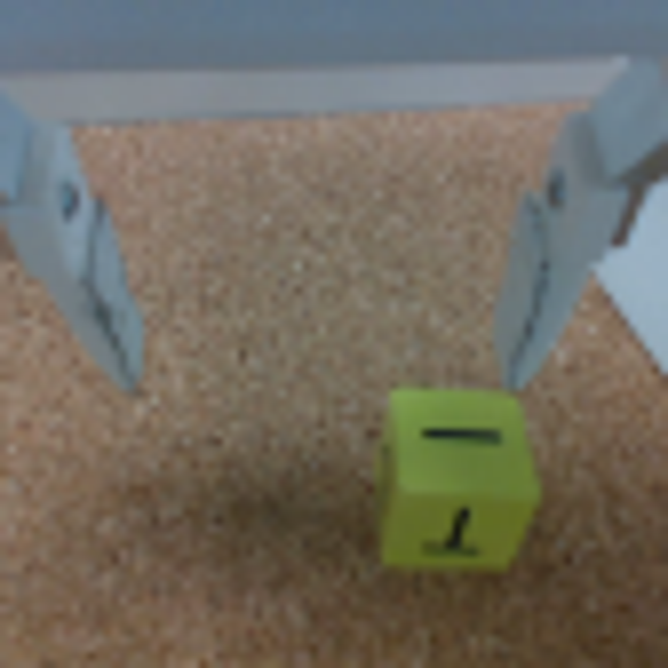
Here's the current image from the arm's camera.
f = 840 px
- yellow block position in the image: (457, 481)
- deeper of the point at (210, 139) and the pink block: not in this picture
- camera-to-point at (282, 282) distance (metres): 0.304
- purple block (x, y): not found
